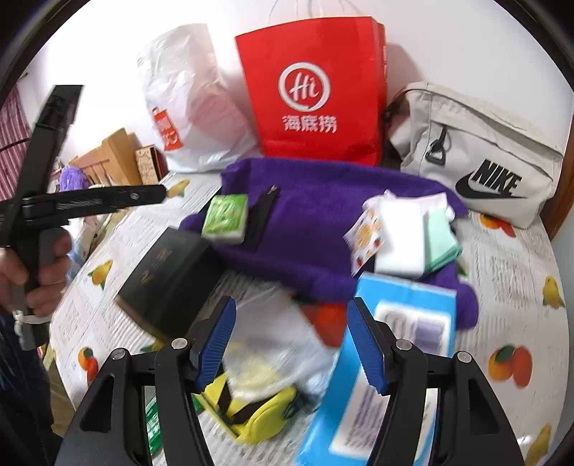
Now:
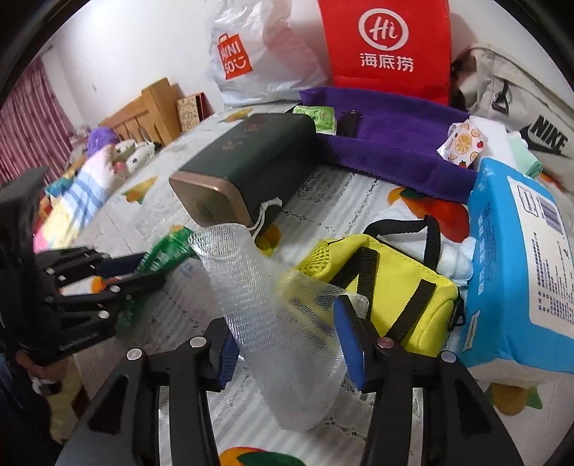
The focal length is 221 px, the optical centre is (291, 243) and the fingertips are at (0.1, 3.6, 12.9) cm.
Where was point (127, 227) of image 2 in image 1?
[95, 313]
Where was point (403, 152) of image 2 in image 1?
[288, 269]
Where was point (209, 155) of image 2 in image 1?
[134, 285]
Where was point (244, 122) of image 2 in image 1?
[159, 243]
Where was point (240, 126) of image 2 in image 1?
[155, 251]
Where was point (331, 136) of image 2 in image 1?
[232, 247]
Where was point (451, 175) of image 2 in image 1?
[333, 287]
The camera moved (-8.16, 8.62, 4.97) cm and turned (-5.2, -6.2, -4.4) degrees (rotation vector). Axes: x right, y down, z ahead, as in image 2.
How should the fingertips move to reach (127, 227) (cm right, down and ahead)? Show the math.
In image 1: (95, 313)
Lens distortion: too large to triangulate
Estimated depth: about 23.1 cm
Right of the camera: about -21.5 cm
Down from the camera: about -2.1 cm
From the fingertips = (right, down, depth) - fingertips = (-21.5, -2.1, 23.1) - (0.1, 3.6, 12.9) = (-21.6, -5.7, 10.2) cm
Between the fingers? no
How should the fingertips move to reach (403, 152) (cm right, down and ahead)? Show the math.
In image 1: (288, 269)
Lens distortion: too large to triangulate
Estimated depth: about 16.5 cm
Right of the camera: about 9.8 cm
Down from the camera: about -8.1 cm
From the fingertips = (right, down, depth) - fingertips = (9.8, -8.1, 16.5) - (0.1, 3.6, 12.9) = (9.7, -11.7, 3.6) cm
Between the fingers? no
